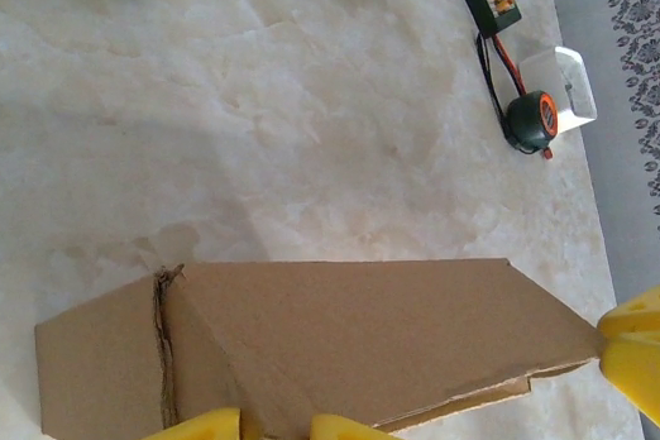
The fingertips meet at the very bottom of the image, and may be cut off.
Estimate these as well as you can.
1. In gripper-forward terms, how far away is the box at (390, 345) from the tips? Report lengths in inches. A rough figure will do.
about 2 inches
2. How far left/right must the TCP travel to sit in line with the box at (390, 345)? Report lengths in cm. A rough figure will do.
3 centimeters to the right
